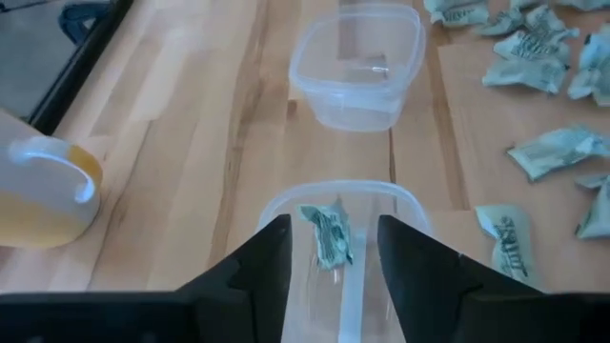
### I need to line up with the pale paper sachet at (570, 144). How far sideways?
Maybe 14.9 cm to the right.

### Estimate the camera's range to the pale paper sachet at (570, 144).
I'd estimate 18.5 cm.

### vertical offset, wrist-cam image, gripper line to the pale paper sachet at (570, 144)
A correction of 0.9 cm up.

